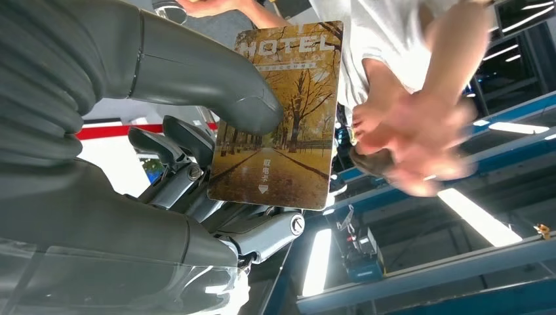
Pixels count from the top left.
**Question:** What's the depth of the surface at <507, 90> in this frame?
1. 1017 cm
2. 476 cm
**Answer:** 2. 476 cm

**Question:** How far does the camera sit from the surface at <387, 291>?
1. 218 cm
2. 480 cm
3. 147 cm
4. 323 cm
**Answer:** 1. 218 cm

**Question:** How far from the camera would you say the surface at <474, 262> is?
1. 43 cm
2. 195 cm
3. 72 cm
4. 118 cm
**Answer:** 2. 195 cm

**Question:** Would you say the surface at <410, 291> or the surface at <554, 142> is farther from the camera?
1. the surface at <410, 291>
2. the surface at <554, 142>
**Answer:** 2. the surface at <554, 142>

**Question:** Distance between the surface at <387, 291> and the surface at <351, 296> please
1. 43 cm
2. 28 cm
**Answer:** 2. 28 cm

